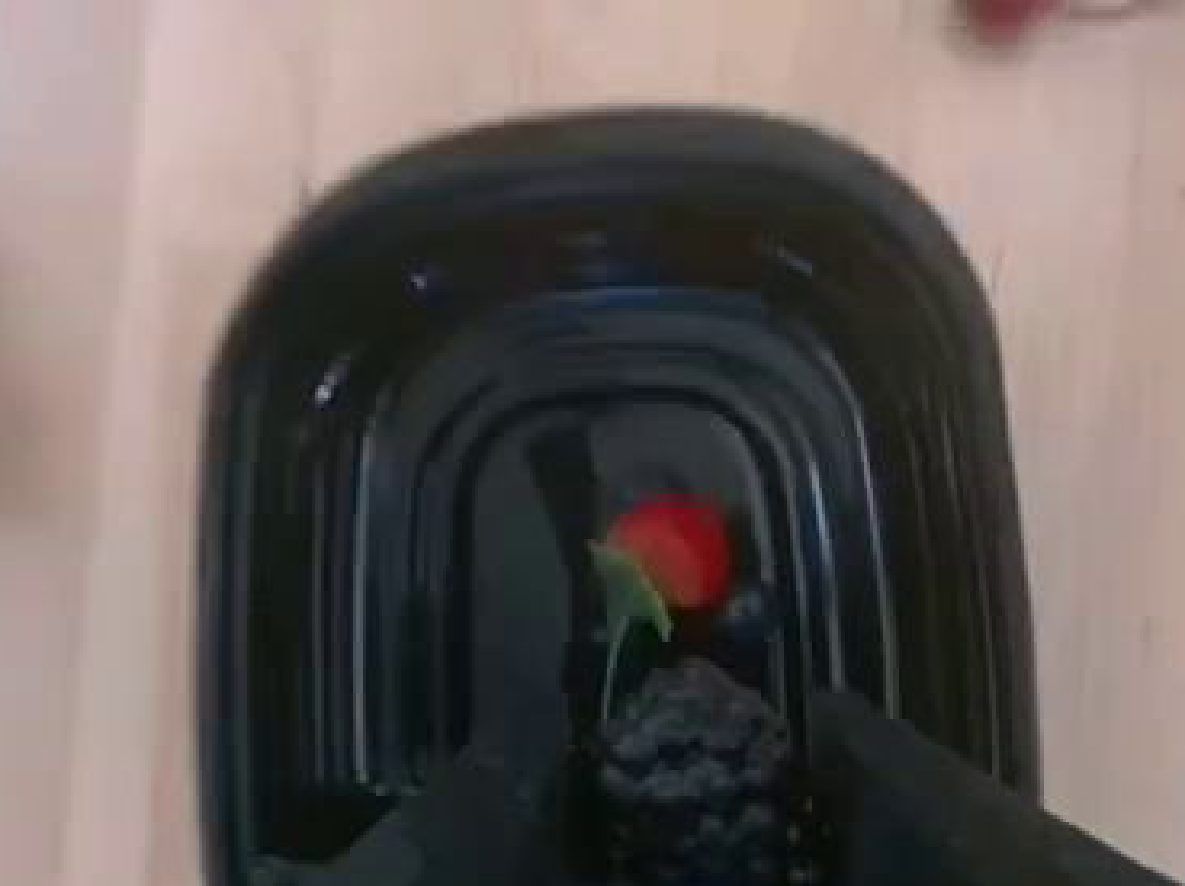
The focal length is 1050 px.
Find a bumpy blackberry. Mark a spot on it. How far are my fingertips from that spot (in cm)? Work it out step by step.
Where the fingertips would meet: pixel (709, 755), depth ~ 10.9 cm
Bumpy blackberry: pixel (704, 791), depth ~ 9.6 cm
Forward = object depth - fingertip depth = 9.6 - 10.9 = -1.3 cm
Right of the fingertips ~ -0.2 cm
Down from the fingertips ~ 0.1 cm
Straight-line distance = sqrt(forward**2 + right**2 + down**2) = sqrt((-1.3)**2 + (-0.2)**2 + 0.1**2) = 1.3 cm
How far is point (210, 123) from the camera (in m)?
0.249
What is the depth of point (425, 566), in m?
0.236
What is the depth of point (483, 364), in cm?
22.9
